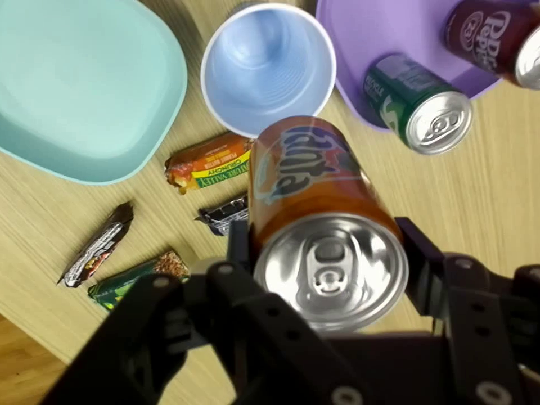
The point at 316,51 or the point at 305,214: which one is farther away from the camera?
I'd go with the point at 316,51.
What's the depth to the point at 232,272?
It's about 5 in away.
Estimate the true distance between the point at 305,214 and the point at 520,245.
Estimated: 21 in.
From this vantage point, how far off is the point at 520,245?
About 23 in.
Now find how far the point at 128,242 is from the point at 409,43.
Around 15 in, point to point.
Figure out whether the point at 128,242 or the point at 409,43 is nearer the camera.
It looks like the point at 409,43 is nearer.
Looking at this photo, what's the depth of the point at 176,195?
Depth: 18 in.
